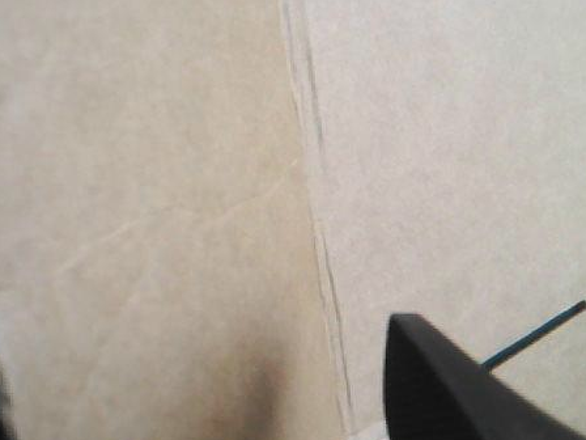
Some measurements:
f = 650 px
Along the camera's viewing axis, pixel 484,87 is 0.189 meters out.
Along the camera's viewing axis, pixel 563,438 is 0.080 meters out.
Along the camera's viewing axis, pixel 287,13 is 0.145 meters out.
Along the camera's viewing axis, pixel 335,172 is 0.161 meters out.
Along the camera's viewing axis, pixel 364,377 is 0.178 meters out.
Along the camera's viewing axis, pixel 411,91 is 0.172 meters out.
